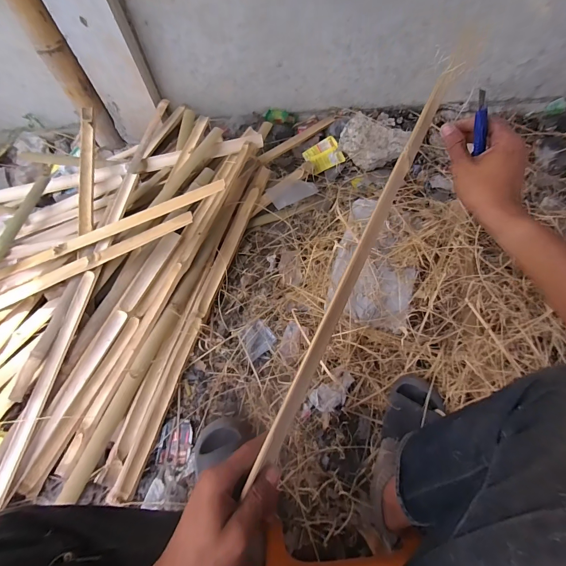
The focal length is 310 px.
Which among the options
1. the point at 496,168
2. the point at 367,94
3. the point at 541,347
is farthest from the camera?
the point at 367,94

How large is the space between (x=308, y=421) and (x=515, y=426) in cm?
46.1

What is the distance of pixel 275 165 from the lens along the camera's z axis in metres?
1.051

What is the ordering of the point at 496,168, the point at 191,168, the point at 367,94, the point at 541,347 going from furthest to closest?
the point at 367,94
the point at 191,168
the point at 541,347
the point at 496,168

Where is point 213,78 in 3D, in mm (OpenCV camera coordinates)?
(-228, -674, 978)

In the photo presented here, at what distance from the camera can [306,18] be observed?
2.684 ft

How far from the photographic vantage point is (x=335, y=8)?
798mm

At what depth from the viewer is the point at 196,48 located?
0.904 m

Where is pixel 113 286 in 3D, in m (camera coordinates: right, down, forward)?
(-0.427, 0.005, 0.796)

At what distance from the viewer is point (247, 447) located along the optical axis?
0.335 metres

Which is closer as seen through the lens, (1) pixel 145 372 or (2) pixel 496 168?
(2) pixel 496 168

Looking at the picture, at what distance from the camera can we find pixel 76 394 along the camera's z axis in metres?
0.733

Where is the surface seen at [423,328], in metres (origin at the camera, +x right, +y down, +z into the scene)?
(0.339, 0.107, 0.757)

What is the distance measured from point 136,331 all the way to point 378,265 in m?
0.617

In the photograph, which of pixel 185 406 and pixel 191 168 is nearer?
pixel 185 406

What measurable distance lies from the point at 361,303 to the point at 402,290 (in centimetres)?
10.1

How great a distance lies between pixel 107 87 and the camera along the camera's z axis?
3.112 ft

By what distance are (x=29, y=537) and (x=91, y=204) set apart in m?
0.740

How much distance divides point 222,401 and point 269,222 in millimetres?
514

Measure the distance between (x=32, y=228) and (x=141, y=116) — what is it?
49.3cm

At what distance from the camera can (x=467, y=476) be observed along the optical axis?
0.403 m

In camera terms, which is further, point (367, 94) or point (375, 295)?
point (367, 94)

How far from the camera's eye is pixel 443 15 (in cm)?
80.9
